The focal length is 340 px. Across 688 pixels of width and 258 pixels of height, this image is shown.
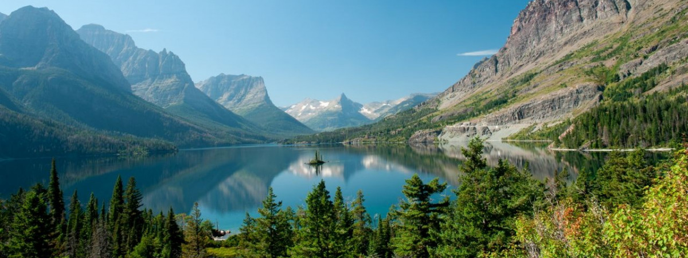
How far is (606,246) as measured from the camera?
1306 cm

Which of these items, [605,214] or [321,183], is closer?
[605,214]

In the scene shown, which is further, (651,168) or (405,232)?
(651,168)

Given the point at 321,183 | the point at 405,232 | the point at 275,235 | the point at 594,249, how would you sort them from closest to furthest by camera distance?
the point at 594,249 < the point at 405,232 < the point at 275,235 < the point at 321,183

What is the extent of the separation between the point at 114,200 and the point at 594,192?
7968cm

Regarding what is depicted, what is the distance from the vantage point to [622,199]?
36.2 metres

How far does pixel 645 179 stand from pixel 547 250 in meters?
31.1

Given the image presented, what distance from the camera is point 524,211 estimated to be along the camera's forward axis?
88.8 feet

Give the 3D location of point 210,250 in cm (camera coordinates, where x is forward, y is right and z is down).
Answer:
(5638, -2238, 2036)

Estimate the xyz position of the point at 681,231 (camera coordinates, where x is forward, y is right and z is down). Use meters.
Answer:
(9.95, 10.01, 3.05)

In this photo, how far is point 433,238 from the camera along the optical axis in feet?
87.6

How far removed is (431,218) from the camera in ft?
92.1

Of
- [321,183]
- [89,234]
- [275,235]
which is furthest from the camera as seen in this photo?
[89,234]

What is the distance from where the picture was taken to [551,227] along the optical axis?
16.3 meters

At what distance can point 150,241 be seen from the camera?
4888 centimetres

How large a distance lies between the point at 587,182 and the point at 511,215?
113ft

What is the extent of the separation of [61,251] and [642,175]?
7762cm

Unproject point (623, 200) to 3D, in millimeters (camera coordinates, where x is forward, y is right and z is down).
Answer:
(35844, 29836, 7620)

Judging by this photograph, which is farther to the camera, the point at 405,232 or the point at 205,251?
the point at 205,251

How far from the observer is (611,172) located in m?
43.7

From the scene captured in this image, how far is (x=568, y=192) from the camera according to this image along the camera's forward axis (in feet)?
137

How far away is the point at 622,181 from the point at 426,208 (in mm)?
29994

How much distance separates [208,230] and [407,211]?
51.9m
